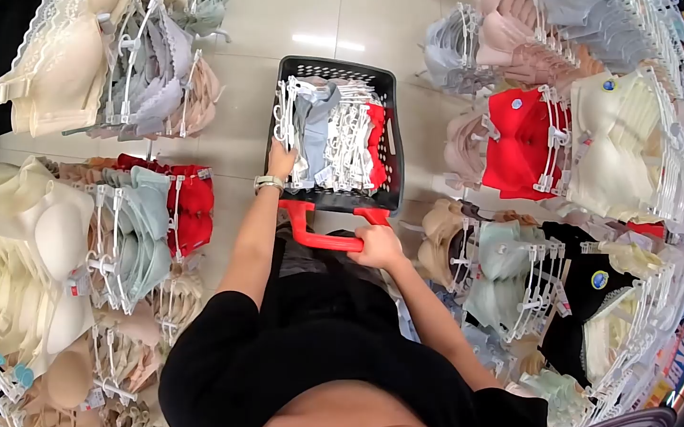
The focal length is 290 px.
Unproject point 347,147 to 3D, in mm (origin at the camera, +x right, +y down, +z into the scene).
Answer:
(19, -205, 891)

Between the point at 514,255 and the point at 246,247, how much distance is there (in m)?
0.671

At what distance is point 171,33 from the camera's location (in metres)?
0.442

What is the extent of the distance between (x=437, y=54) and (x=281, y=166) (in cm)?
75.6

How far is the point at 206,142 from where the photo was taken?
1.223 meters

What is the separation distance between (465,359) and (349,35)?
1457 mm

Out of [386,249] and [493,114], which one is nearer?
[386,249]

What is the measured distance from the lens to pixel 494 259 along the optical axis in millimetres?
735

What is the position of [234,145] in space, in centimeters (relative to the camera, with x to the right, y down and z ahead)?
(-48.6, -30.9, 123.9)

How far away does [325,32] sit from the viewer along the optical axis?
1250 millimetres

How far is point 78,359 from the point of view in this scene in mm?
349

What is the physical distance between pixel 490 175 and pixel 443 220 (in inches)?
12.33

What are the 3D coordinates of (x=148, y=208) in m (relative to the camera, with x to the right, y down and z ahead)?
(-0.402, -0.004, 0.516)

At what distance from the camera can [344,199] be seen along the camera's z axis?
2.984 ft

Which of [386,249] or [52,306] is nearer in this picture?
[52,306]

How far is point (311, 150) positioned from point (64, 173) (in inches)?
27.81

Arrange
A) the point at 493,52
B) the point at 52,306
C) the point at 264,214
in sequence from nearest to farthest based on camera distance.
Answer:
1. the point at 52,306
2. the point at 264,214
3. the point at 493,52

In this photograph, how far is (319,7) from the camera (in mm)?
1215

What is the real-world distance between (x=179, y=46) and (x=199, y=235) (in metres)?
0.608

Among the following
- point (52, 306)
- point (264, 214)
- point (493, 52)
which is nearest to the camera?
point (52, 306)

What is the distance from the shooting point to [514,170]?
67.7 cm

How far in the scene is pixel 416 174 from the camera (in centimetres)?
148.6
